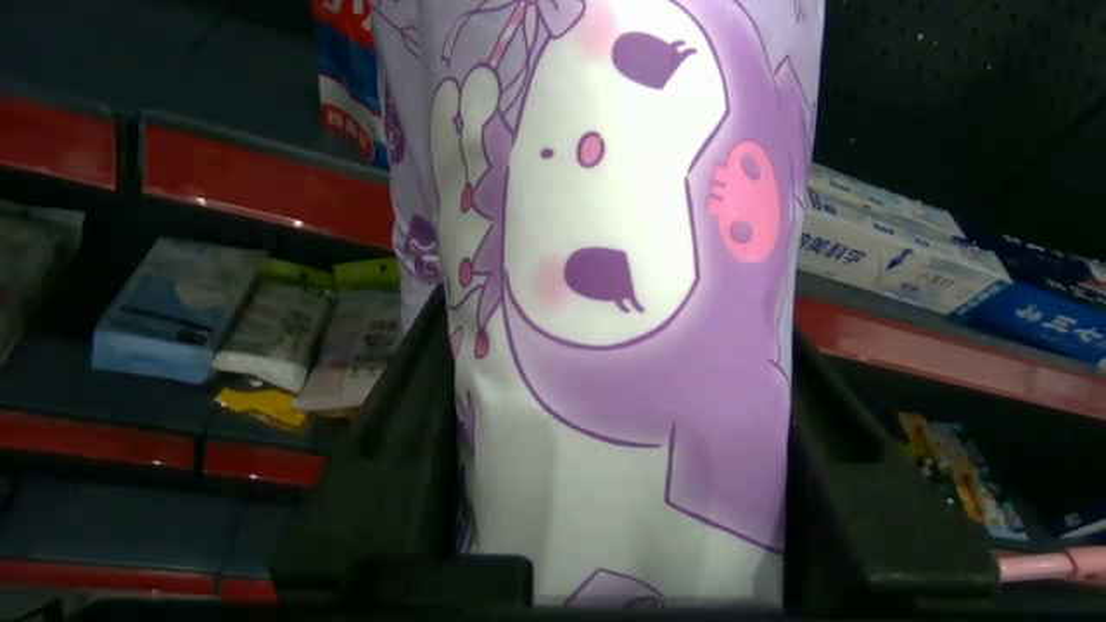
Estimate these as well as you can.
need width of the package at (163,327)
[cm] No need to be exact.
Around 13 centimetres.
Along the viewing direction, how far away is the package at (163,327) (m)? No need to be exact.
Around 0.67 metres.
